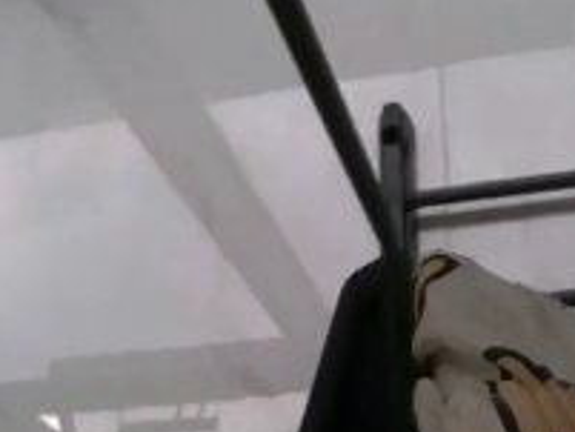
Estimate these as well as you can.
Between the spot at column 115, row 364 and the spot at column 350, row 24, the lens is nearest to the spot at column 115, row 364.
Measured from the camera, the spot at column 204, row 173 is 119.9 centimeters away.
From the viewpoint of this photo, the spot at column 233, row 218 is 114.8 centimeters away.
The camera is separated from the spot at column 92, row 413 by 106.2 centimeters.
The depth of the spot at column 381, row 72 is 119.7 centimeters.
